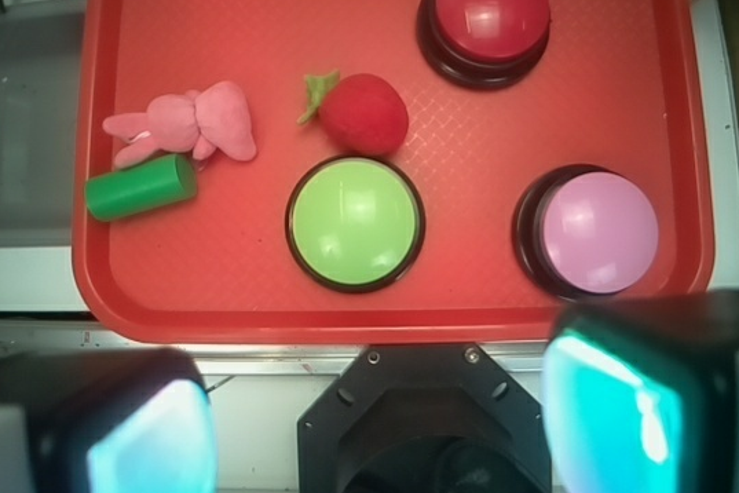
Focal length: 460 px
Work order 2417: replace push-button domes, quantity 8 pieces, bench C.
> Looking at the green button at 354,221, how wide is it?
80 millimetres
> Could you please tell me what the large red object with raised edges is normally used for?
It is a tray, normally used for carrying or holding things.
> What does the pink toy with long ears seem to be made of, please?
It seems to be made of soft fabric, like a plush toy.
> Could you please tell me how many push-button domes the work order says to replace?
8 pieces
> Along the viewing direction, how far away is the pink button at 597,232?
260 millimetres
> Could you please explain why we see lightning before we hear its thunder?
Light travels much faster through air than sound does.
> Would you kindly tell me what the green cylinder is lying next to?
The green cylinder is lying next to the pink plush toy.
